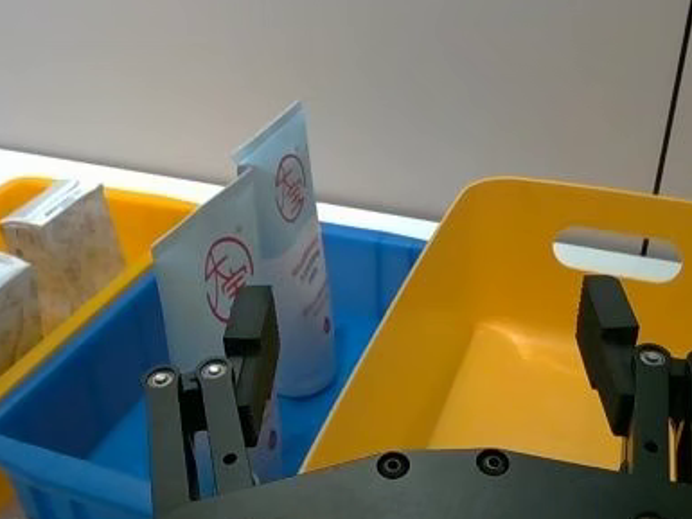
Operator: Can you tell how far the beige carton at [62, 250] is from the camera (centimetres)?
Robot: The beige carton at [62, 250] sits about 45.6 cm away.
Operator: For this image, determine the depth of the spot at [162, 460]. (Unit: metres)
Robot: I'd estimate 0.149 m.
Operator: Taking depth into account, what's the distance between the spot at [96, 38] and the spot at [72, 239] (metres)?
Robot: About 0.287 m apart.
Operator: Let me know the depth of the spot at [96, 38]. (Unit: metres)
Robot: Around 0.668 m.
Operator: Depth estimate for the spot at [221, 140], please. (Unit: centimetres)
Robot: Somewhere near 68.2 cm.
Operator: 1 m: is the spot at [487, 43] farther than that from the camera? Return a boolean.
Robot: False
